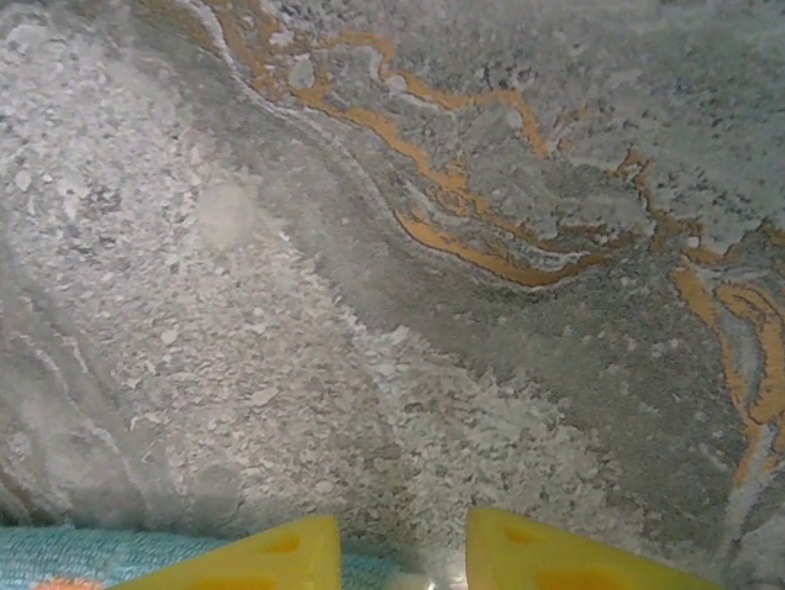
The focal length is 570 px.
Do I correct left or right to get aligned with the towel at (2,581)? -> Going by the photo, left.
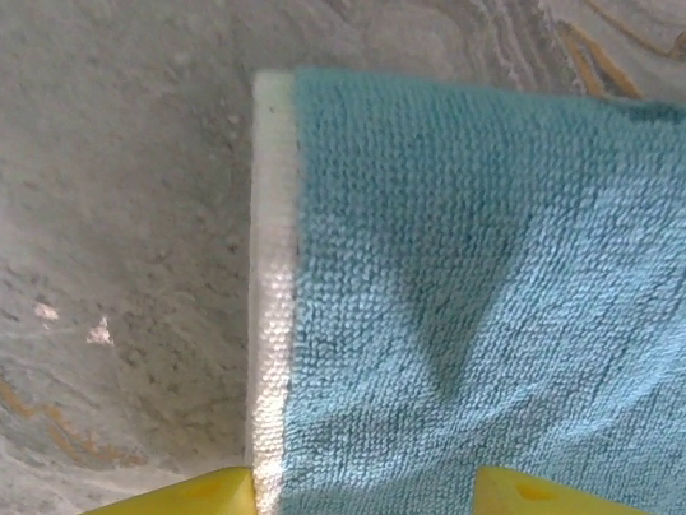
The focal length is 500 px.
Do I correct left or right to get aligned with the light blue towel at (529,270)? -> Going by the photo, right.
